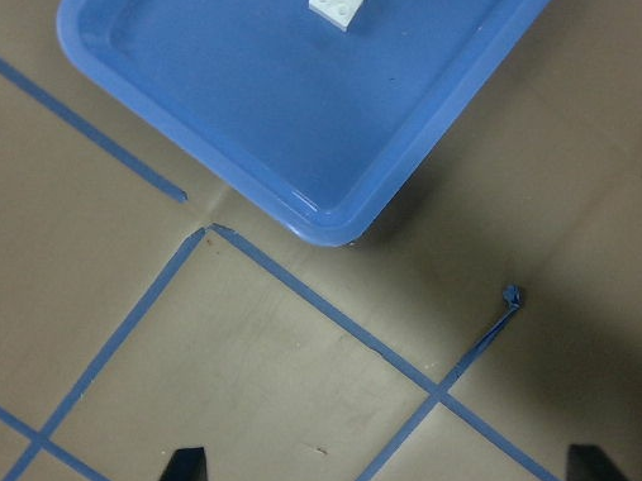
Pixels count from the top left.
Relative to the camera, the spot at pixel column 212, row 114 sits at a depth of forty-three centimetres.
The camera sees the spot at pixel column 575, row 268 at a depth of forty-five centimetres.
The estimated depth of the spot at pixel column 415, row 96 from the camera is forty-three centimetres.
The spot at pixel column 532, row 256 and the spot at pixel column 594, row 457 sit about thirty-four centimetres from each other.
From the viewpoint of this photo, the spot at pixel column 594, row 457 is thirteen centimetres away.
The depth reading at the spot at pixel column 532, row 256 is forty-five centimetres.
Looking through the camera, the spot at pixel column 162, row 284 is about forty-seven centimetres away.
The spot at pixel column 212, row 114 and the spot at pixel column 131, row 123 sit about six centimetres from each other.
